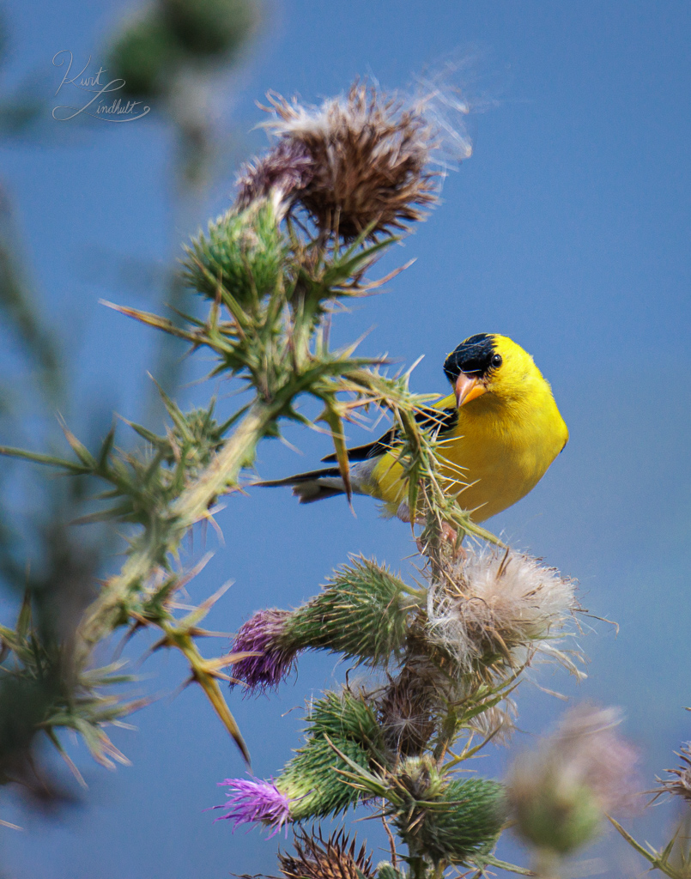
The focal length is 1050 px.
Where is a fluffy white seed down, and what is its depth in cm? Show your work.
Location: (500, 609)
Opposite edges: (427, 617), (575, 599)
Size in the image = √((575 - 427)² + (617 - 599)²) = 149 px
Physical size ≈ 5.1 cm
Distance = focal length × physical size / size in the image = 1050 × 5.1 / 149 = 35.9 cm
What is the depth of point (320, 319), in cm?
31.3
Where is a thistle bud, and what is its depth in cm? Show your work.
Location: (572, 781)
Opposite edges: (530, 841), (617, 712)
Size in the image = √((617 - 530)² + (841 - 712)²) = 156 px
Physical size ≈ 4.7 cm
Distance = focal length × physical size / size in the image = 1050 × 4.7 / 156 = 31.6 cm
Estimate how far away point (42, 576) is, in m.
0.229
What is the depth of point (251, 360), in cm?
29.5
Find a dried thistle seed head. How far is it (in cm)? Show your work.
Location: (348, 163)
Opposite edges: (246, 166), (436, 172)
Size in the image = √((436 - 246)² + (172 - 166)²) = 190 px
Physical size ≈ 5.8 cm
Distance = focal length × physical size / size in the image = 1050 × 5.8 / 190 = 32.1 cm
